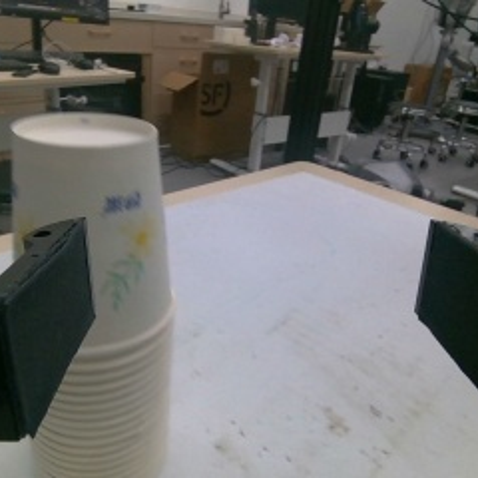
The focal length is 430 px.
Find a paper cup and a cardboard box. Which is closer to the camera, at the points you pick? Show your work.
Paper cup: at (86, 164), depth ≈ 14.4 cm
Cardboard box: at (216, 94), depth ≈ 264.0 cm
Compare the depths: 14.4 < 264.0
Answer: paper cup
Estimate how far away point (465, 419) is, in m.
0.284
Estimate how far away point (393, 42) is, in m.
4.452
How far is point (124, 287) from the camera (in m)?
0.164
